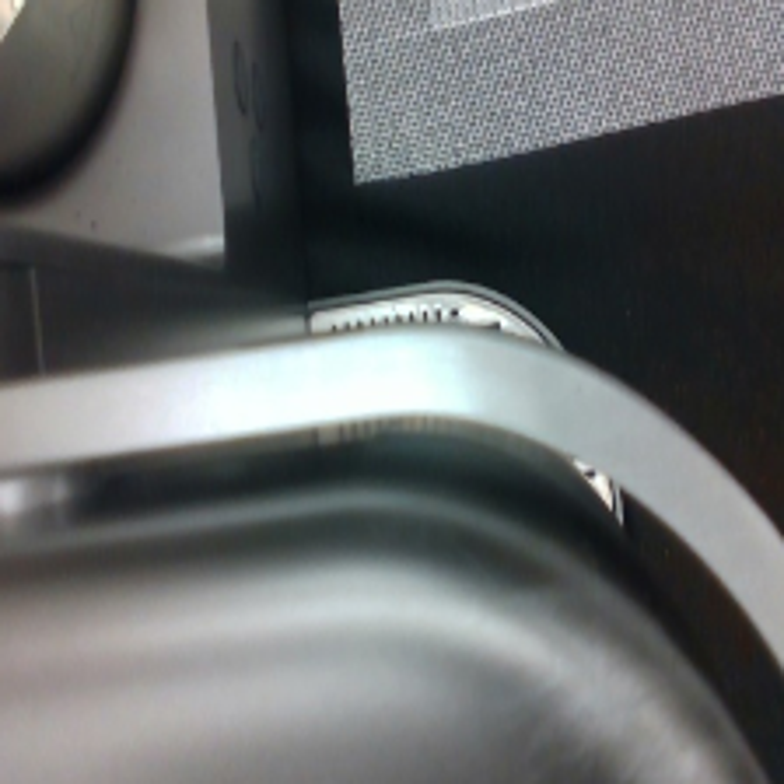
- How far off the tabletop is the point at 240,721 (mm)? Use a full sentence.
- Measured up from the tabletop, the point at 240,721 is at 307 mm.
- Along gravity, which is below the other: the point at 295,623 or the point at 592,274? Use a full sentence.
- The one that's lower is the point at 592,274.
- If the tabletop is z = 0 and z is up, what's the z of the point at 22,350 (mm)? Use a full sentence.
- Relative to the tabletop, the height of the point at 22,350 is 246 mm.
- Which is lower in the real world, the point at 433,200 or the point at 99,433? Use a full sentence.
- The one that's lower is the point at 433,200.
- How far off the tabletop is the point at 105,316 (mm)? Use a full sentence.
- Measured up from the tabletop, the point at 105,316 is at 218 mm.
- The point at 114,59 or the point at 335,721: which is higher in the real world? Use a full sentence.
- Of the point at 114,59 and the point at 335,721, the point at 335,721 is higher.
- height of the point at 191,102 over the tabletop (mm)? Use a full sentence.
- Measured up from the tabletop, the point at 191,102 is at 132 mm.
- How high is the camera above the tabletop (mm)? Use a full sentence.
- The camera is 390 mm above the tabletop.
